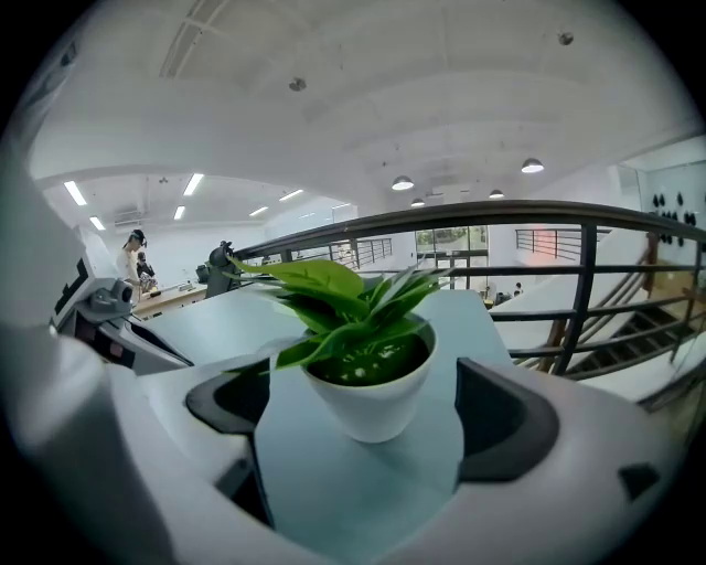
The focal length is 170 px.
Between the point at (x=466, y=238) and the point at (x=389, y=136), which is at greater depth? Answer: the point at (x=466, y=238)
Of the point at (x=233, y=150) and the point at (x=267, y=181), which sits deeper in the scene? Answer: the point at (x=267, y=181)
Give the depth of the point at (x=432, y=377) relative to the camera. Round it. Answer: approximately 17 centimetres
